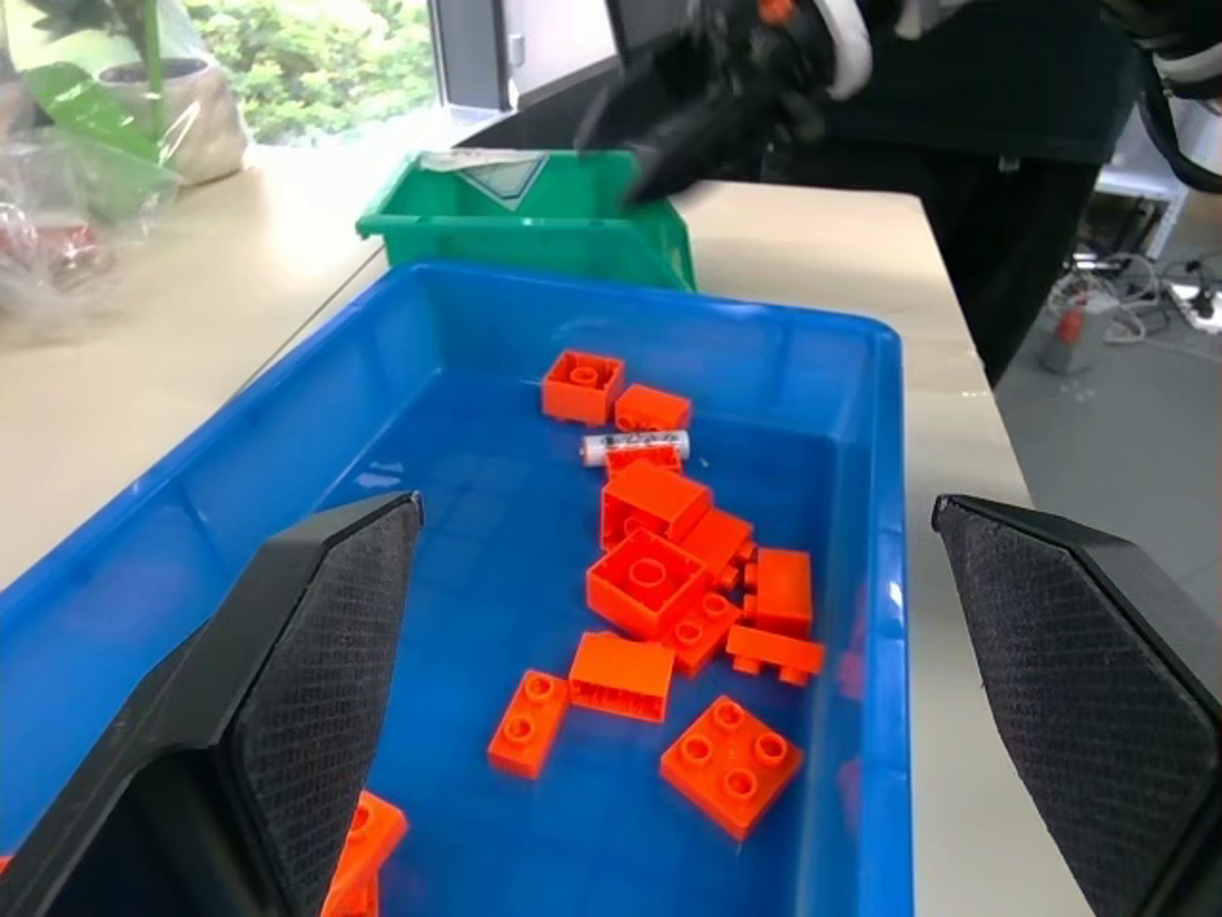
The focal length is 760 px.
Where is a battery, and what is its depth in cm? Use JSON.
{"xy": [596, 447], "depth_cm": 31.4}
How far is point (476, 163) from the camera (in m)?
0.446
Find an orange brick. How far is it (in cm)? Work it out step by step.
Location: (732, 765)
Endpoints: (688, 730), (774, 799)
Size in pixels = sqrt((774 - 688)**2 + (799 - 730)**2) = 110 px
True size ~ 2.9 cm
Depth = focal length * true size / size in pixels = 760 * 2.9 / 110 = 20.0 cm
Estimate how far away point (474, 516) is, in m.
0.303
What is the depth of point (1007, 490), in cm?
31.3
